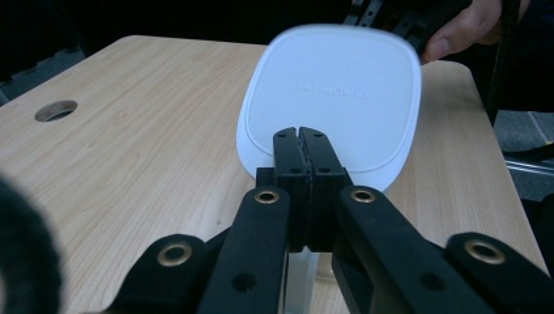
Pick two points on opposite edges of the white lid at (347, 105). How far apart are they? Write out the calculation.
Physical size ≈ 8.9 cm
Endpoints: (246, 95), (416, 113)
Apparent size = √((416 - 246)² + (113 - 95)²) = 171 px
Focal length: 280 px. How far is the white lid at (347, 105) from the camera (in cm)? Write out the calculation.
Distance = focal length × physical size / apparent size = 280 × 8.9 / 171 = 14.6 cm
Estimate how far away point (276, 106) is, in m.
0.152
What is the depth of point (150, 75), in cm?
42.7
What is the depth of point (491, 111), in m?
0.319
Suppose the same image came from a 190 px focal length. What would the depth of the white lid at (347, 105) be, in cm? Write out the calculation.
Distance = focal length × physical size / apparent size = 190 × 8.9 / 171 = 9.9 cm
